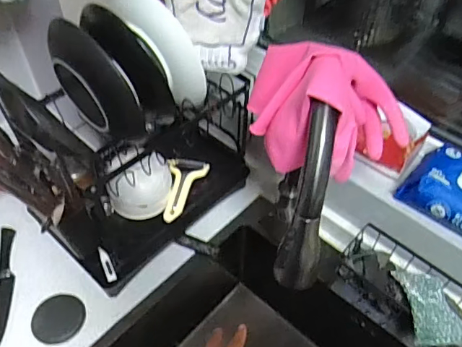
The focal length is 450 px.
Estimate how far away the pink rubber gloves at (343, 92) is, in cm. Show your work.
Edge pixels: (250, 125), (406, 125)
Real span ≈ 17.7 cm
Span in pixels = 406 - 250 = 156 px
Depth = focal length × real span / span in pixels = 450 × 17.7 / 156 = 51.1 cm
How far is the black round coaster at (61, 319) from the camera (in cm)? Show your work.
Edge pixels: (31, 319), (84, 319)
Real span ≈ 8.6 cm
Span in pixels = 84 - 31 = 53 px
Depth = focal length × real span / span in pixels = 450 × 8.6 / 53 = 73.0 cm
